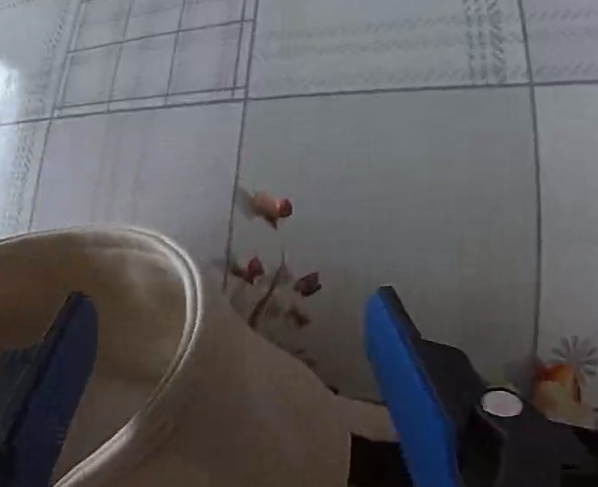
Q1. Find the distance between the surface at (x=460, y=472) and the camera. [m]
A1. Estimated at 0.073 m.

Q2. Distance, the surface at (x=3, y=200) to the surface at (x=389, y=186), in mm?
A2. About 173 mm apart.

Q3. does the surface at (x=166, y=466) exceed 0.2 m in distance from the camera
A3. no

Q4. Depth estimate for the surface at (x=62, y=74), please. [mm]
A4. Close to 216 mm.

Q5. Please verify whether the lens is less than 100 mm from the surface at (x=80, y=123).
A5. no

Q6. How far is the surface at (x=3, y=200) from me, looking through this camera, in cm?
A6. 21.5 cm or so.

